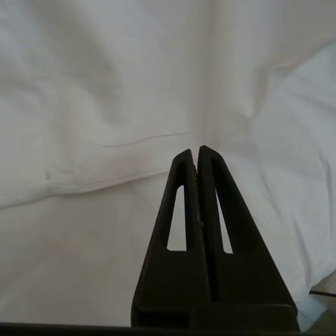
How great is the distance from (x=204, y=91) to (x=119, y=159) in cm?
6.1

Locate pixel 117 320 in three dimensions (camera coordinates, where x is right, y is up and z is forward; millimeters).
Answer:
(-24, -73, 143)

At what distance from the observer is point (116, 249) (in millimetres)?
146

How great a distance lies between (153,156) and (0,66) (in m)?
0.088

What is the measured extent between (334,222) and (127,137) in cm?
14.1

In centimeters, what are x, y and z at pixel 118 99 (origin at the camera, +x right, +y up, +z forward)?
(-2.5, 3.5, 15.4)

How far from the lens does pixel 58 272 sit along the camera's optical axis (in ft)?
0.450

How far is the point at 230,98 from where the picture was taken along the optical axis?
16.9cm

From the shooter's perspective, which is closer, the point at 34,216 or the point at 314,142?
the point at 34,216

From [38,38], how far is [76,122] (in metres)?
0.044

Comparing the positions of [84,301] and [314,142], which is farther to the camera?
[314,142]

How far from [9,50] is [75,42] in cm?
3.4

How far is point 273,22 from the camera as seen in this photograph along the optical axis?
0.184 m

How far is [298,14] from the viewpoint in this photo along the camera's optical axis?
0.617 feet

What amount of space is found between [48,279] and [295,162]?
0.145 meters

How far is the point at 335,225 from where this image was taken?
0.192 m

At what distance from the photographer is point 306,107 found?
179 mm

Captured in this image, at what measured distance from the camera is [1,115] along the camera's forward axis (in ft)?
0.486

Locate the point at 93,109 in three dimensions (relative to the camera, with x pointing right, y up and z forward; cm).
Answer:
(-3.7, 2.9, 15.2)

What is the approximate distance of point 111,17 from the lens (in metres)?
0.148

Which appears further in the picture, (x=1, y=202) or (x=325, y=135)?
(x=325, y=135)
